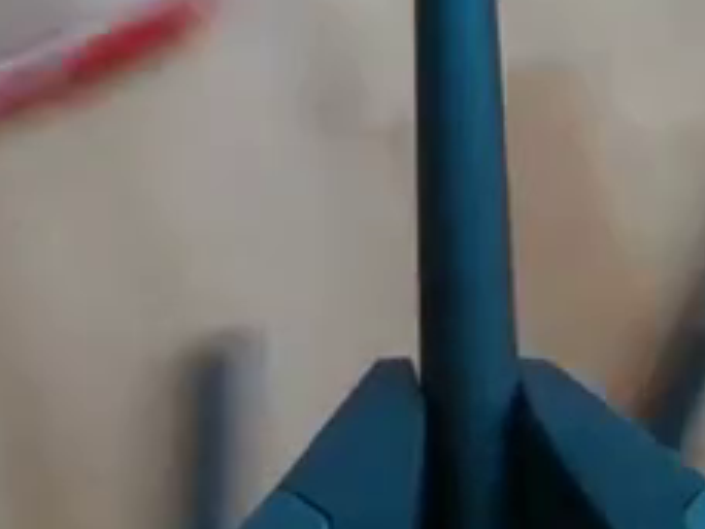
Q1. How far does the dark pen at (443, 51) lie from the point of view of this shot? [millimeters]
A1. 104 millimeters

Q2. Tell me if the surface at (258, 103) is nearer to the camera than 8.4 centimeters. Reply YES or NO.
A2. NO

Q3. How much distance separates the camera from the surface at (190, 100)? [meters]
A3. 0.178 meters

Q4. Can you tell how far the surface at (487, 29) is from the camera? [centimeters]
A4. 10.6 centimeters

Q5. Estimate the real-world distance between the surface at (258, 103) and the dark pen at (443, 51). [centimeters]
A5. 8.1 centimeters

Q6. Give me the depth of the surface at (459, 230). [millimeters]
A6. 97 millimeters

